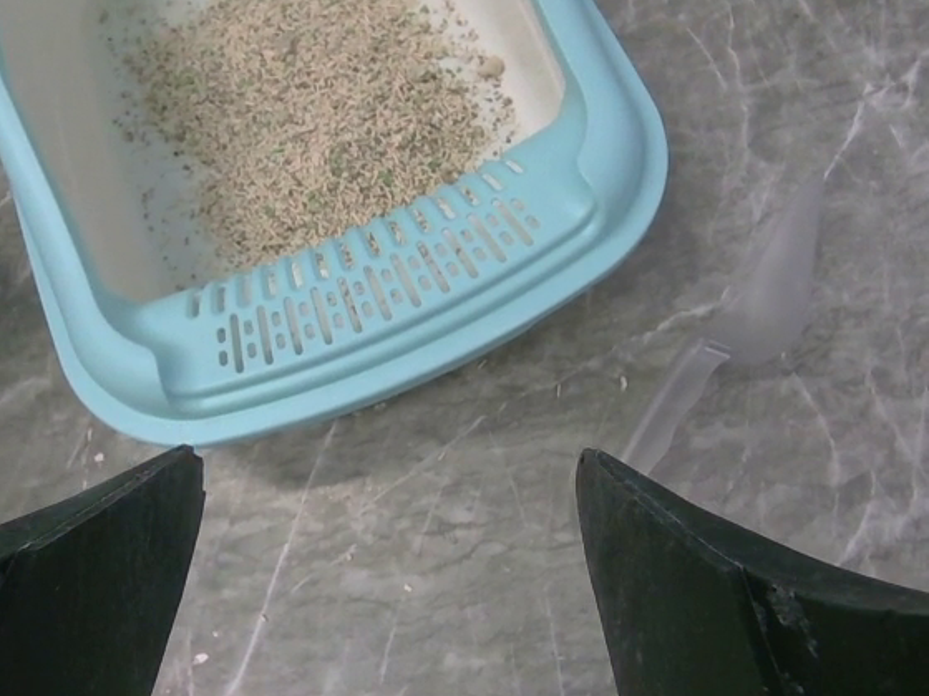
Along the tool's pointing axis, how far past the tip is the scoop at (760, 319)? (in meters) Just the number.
0.190
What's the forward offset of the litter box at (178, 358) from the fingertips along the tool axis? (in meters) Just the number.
0.121
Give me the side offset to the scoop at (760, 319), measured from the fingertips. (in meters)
0.208 to the right
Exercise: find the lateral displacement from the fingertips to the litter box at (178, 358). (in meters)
0.105 to the left
